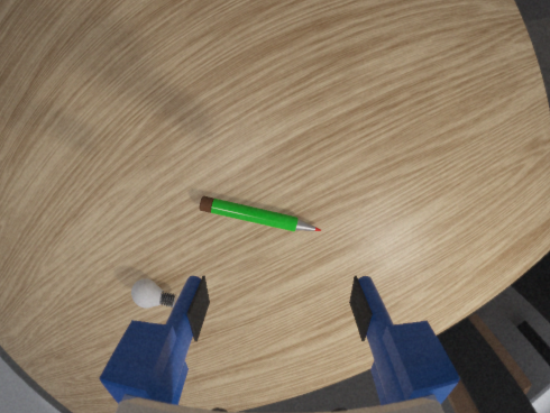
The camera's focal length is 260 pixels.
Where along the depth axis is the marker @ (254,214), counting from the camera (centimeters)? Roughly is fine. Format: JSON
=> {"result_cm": 24}
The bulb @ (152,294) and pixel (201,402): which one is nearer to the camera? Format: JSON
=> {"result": "bulb @ (152,294)"}
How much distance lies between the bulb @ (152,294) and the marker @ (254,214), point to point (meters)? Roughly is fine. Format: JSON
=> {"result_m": 0.14}
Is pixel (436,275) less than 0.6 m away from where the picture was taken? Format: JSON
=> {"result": true}
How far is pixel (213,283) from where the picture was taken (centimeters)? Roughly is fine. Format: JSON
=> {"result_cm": 28}
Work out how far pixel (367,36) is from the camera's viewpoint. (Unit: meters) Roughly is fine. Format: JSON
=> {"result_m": 0.20}
